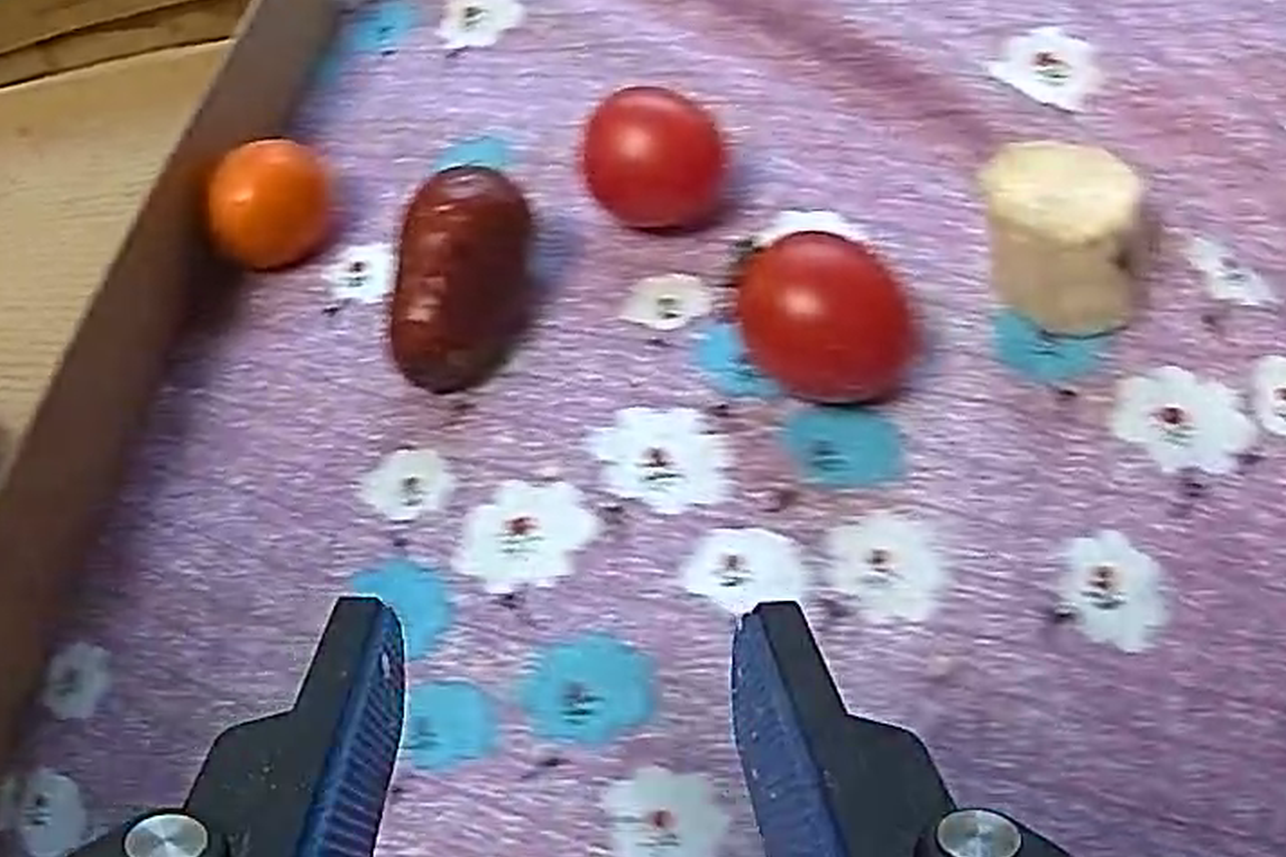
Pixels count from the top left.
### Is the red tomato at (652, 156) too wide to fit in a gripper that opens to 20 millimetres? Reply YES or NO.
YES

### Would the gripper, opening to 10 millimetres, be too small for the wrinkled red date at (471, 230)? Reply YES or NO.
YES

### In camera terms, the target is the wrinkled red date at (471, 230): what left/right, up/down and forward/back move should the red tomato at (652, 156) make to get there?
Left by 37 millimetres, then down by 16 millimetres, then back by 3 millimetres

